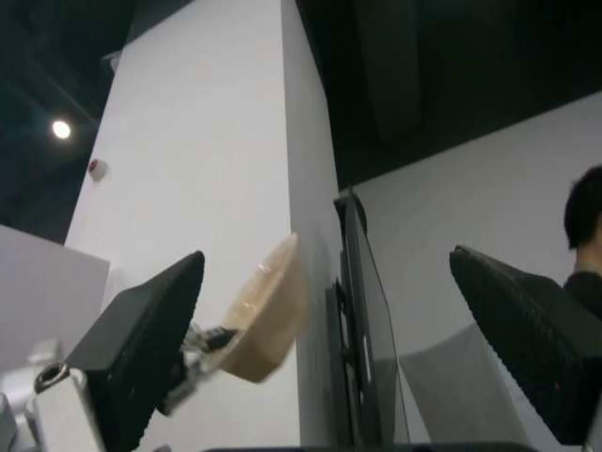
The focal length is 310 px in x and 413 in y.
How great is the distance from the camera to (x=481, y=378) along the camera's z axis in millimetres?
1310

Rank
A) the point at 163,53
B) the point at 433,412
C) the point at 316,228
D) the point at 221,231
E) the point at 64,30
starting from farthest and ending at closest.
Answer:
the point at 64,30, the point at 163,53, the point at 433,412, the point at 316,228, the point at 221,231

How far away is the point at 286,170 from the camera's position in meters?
1.093

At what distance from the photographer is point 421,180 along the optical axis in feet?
9.525

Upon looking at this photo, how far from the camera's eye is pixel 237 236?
1082 mm

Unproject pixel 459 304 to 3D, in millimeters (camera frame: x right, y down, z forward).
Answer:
(1258, 475, 2426)

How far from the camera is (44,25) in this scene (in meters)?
2.309

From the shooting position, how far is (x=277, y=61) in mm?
1319

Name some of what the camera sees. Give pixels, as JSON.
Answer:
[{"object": "held bowl", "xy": [266, 326]}]

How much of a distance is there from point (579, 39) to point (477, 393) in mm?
2481

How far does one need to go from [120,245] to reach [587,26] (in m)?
3.446

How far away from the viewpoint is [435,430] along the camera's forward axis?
4.951 feet

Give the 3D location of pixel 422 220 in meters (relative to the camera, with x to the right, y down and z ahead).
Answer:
(1.095, -0.034, 2.767)

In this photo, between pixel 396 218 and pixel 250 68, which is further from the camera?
pixel 396 218

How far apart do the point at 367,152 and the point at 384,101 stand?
535mm

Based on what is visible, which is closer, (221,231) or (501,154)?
(221,231)

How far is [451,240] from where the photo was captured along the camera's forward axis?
2618 millimetres

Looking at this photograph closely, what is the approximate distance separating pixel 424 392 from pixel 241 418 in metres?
1.057
